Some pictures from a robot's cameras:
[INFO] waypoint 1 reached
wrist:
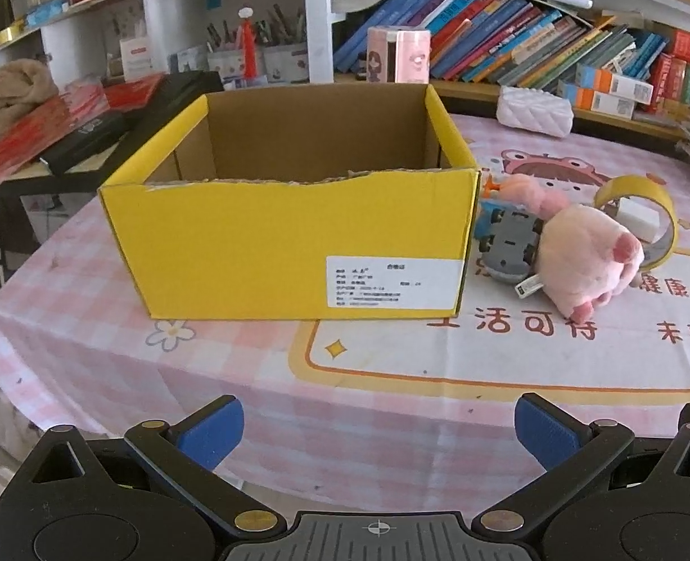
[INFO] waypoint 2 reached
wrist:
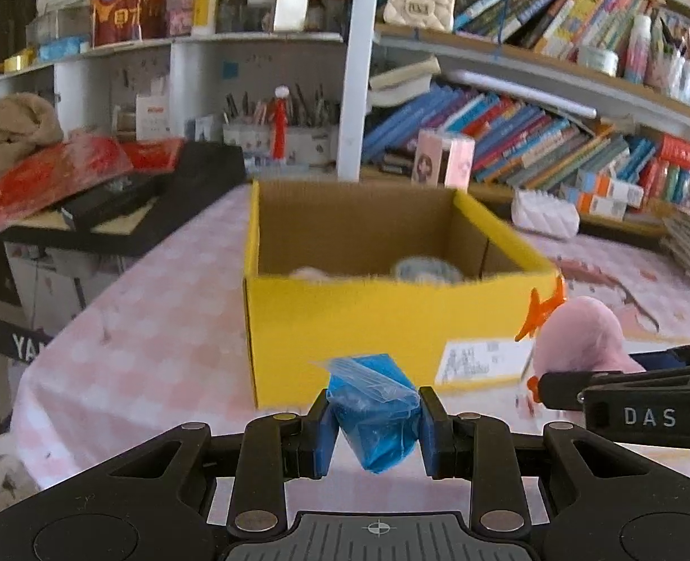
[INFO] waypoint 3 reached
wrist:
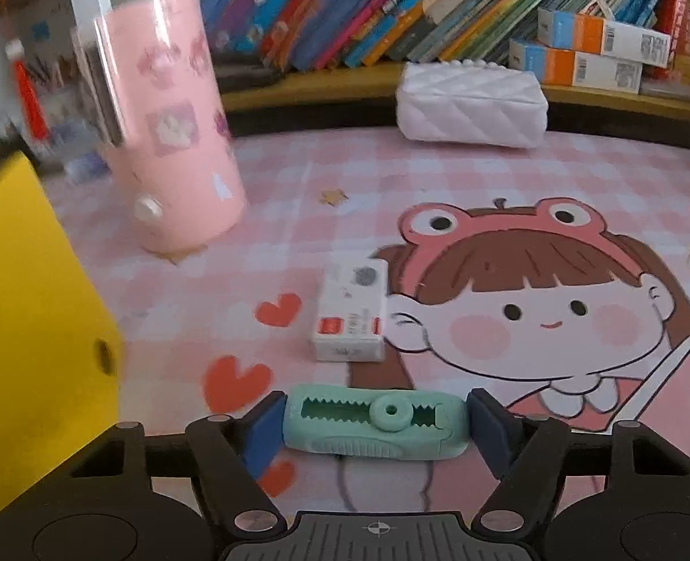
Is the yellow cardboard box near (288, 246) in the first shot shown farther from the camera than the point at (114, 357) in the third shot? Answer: yes
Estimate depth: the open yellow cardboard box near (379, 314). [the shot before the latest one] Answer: 11 inches
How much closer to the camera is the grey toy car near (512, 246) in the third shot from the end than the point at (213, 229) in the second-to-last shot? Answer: 12 inches
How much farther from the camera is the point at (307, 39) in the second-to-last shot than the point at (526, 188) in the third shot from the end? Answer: 16 inches
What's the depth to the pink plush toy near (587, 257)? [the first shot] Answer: 10 inches
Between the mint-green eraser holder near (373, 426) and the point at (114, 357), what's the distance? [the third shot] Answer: 5 inches
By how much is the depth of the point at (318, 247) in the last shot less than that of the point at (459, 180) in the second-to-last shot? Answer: 12 inches
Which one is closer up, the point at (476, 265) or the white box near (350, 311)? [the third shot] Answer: the white box near (350, 311)
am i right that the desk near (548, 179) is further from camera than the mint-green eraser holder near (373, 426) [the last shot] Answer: yes
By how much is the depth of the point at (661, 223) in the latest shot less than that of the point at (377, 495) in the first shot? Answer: 3 inches
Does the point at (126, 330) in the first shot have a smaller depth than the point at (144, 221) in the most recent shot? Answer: no
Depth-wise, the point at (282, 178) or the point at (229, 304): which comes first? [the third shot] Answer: the point at (229, 304)
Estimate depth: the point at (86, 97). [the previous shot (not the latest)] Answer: 37 inches
